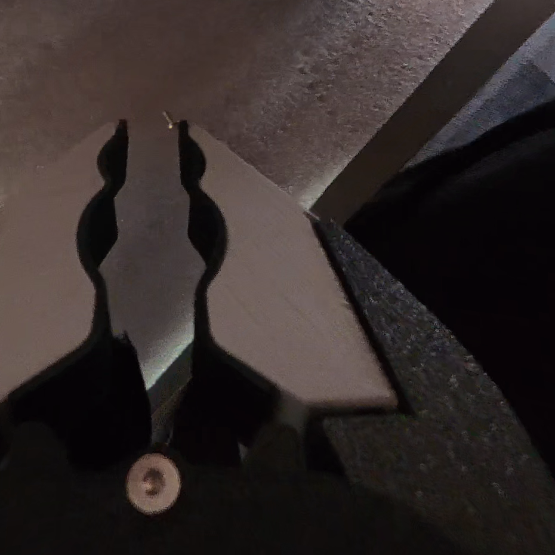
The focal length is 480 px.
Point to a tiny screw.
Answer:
(167, 119)

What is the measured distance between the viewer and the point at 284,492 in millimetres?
59

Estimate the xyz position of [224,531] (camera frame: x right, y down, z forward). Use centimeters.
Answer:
(-0.7, 2.4, 5.5)

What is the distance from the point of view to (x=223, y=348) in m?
0.07

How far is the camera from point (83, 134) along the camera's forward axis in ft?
0.48

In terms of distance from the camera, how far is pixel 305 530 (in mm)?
57

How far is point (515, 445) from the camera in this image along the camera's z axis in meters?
0.07

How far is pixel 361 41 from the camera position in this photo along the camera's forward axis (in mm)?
193

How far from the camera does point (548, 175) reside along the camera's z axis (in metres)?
0.17

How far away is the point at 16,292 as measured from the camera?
0.07m

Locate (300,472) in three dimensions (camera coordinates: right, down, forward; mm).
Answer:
(1, 20, 61)
